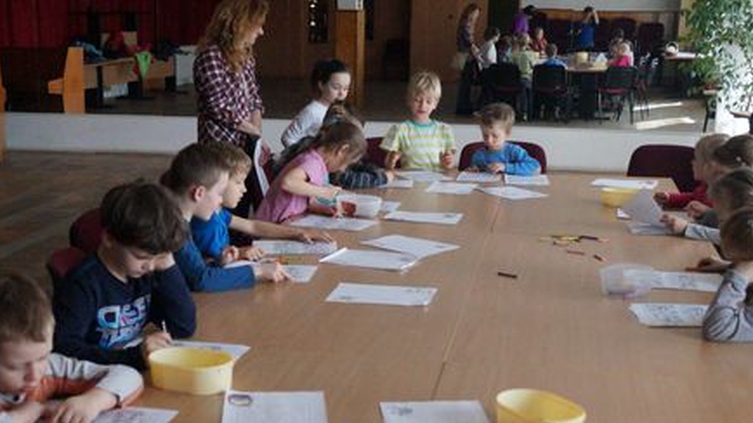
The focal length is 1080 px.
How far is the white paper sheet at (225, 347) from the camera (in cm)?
271.7
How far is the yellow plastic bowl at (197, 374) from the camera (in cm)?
237.1
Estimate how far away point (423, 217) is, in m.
4.477
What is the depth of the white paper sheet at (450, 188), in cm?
522.3
